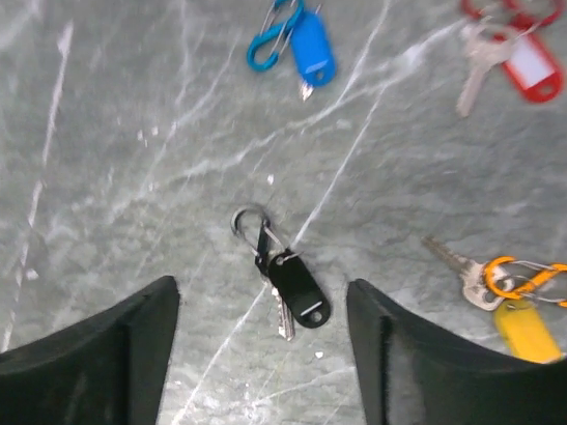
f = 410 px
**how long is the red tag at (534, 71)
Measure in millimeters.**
About 35 mm.

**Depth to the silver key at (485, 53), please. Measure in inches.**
Around 8.9 in.

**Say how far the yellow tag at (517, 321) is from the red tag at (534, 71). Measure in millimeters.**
Looks like 137 mm.

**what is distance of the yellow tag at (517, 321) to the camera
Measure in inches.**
8.5 in, roughly.

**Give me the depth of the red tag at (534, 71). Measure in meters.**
The camera is 0.221 m from the red tag at (534, 71).

